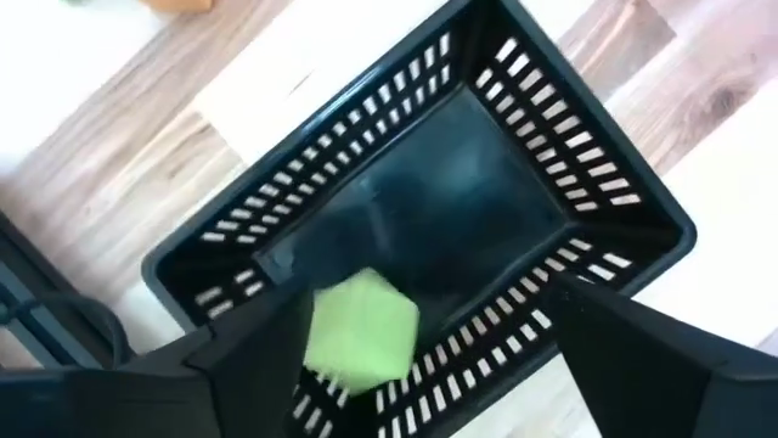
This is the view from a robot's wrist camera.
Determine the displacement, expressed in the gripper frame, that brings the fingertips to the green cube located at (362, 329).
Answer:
21 millimetres left, 27 millimetres down, 21 millimetres forward.
